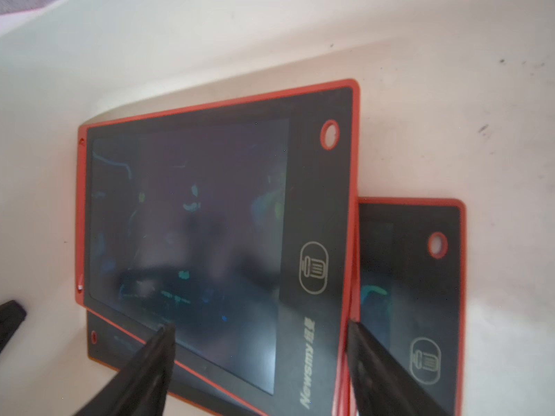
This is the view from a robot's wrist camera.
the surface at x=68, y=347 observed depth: 18.6 centimeters
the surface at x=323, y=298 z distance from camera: 10.0 centimeters
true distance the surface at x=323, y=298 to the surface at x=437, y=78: 10.7 centimeters
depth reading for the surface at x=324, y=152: 10.0 centimeters
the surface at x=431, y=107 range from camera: 11.6 centimeters
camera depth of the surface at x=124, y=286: 16.2 centimeters
